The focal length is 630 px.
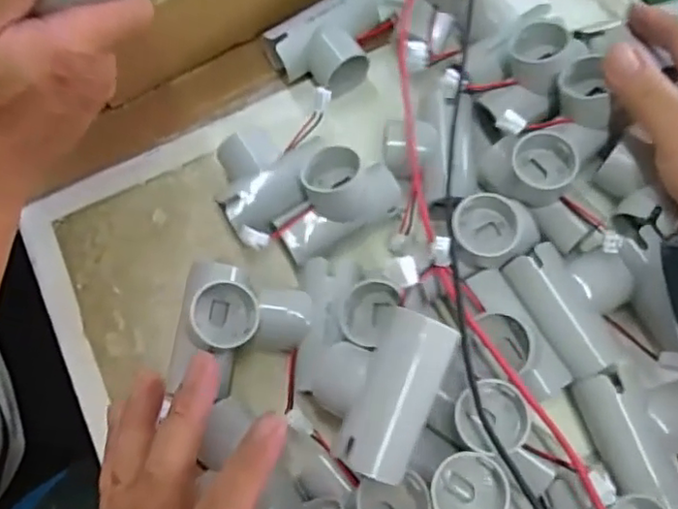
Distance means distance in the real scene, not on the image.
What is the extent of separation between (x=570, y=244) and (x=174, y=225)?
0.239 meters

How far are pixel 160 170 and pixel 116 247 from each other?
5.8cm

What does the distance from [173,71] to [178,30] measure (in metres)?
0.031

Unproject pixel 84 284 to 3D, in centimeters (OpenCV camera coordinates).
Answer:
(-15.6, 1.8, 38.8)

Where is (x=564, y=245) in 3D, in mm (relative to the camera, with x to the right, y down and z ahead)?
(128, -5, 352)

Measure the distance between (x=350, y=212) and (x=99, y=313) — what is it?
0.164m

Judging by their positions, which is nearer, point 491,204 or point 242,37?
point 491,204

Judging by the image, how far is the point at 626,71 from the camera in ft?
1.080

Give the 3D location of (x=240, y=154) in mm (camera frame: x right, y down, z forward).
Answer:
(-60, -61, 384)

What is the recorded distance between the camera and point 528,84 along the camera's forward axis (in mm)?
373

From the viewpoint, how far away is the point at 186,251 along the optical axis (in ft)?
1.283

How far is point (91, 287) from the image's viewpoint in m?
0.388

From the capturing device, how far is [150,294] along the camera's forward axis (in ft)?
1.262

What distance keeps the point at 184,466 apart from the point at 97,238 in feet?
0.587

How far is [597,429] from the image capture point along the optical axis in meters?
0.327

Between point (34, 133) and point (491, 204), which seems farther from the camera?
point (491, 204)

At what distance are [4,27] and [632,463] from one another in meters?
0.360

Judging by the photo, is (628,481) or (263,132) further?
(263,132)

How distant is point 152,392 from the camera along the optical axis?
298 mm

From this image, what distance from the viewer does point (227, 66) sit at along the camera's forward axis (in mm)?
434

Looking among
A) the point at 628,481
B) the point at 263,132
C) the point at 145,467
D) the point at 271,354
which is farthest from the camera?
the point at 263,132

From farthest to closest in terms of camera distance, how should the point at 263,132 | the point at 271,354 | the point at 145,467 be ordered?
the point at 263,132 > the point at 271,354 > the point at 145,467

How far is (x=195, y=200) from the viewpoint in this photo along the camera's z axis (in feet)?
1.314
